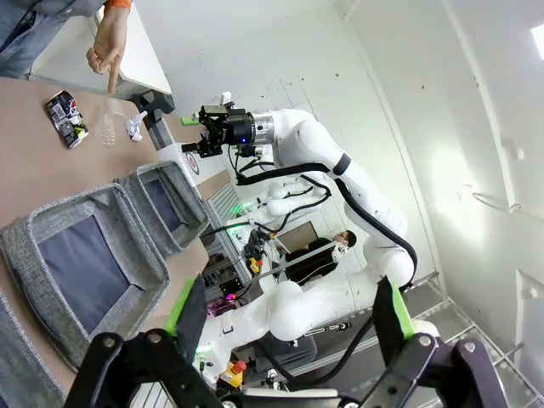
**I'd like to know the distance between the baskets at (51, 230) and the point at (348, 118).
1) 11.3 feet 2) 6.0 feet 3) 1.7 feet 4) 3.2 feet**
1

**I'm trying to figure out if the baskets at (51, 230) or the point at (82, 178) is closer to the camera. Which?
1) the baskets at (51, 230) 2) the point at (82, 178)**
1

**Range to the point at (80, 335)?
1) 0.3 feet 2) 1.0 feet 3) 0.6 feet 4) 0.2 feet**
2

**Where along the depth axis is the point at (303, 44), counting from the camera?
1) 10.8 feet 2) 18.9 feet 3) 6.2 feet**
1

**What's the straight distance from the point at (303, 44) over to the point at (82, 178)?
1) 11.2 feet 2) 6.8 feet**
1

